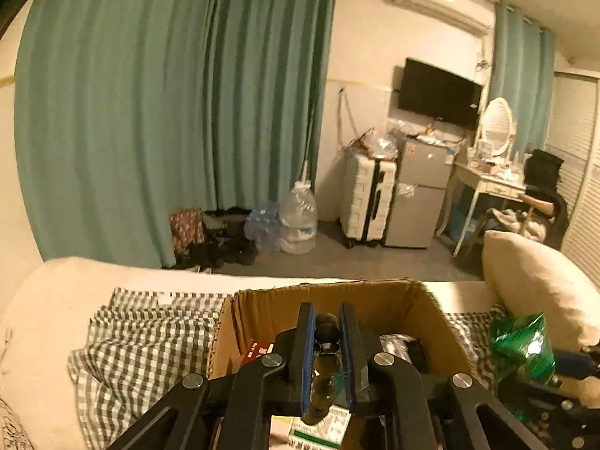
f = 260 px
1. As the camera sees it, how much left or right, up or down, and forward or back does the bottle near (298, 216) need to travel to get to the taped cardboard box near (402, 306)? (in cm) Use signs: + is right and up and forward.
28.7, -26.3, -124.9
2. Is the bottle slimmer than 11 cm?
no
